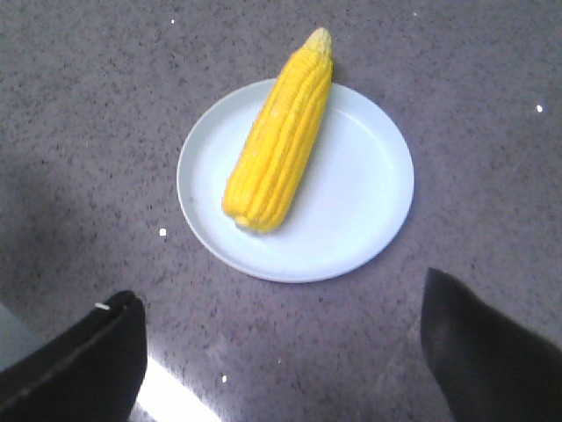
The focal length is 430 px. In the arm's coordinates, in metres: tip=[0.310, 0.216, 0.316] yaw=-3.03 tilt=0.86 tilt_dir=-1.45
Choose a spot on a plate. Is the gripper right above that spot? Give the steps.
Plate: pixel (349, 207)
Going straight down, the gripper lands at: (293, 391)
Offset right in the image ≈ 0.049 m
Offset up in the image ≈ 0.132 m
Image right, in the arm's axes = (cos(yaw), sin(yaw)) = (cos(-3.03), sin(-3.03)) = (-0.994, -0.111)
Image up, in the arm's axes = (-sin(yaw), cos(yaw)) = (0.111, -0.994)
Move = offset right × image right + offset up × image up = 0.049 × (-0.994, -0.111) + 0.132 × (0.111, -0.994) = (-0.034, -0.137) m
Goal = tip + move = (0.310, 0.216) + (-0.034, -0.137) = (0.276, 0.079) m
Distance to move = √((-0.034)² + (-0.137)²) = 0.141 m
Lined up (within 0.02 m)? 0.141 ≥ 0.02, so no
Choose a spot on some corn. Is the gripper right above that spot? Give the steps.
Corn: pixel (262, 184)
Going straight down, the gripper lands at: (293, 391)
Offset right in the image ≈ -0.018 m
Offset up in the image ≈ 0.128 m
Image right, in the arm's axes = (cos(yaw), sin(yaw)) = (cos(-3.03), sin(-3.03)) = (-0.994, -0.111)
Image up, in the arm's axes = (-sin(yaw), cos(yaw)) = (0.111, -0.994)
Move = offset right × image right + offset up × image up = -0.018 × (-0.994, -0.111) + 0.128 × (0.111, -0.994) = (0.032, -0.125) m
Goal = tip + move = (0.310, 0.216) + (0.032, -0.125) = (0.342, 0.091) m
Distance to move = √(0.032² + (-0.125)²) = 0.129 m
Lined up (within 0.02 m)? 0.129 ≥ 0.02, so no
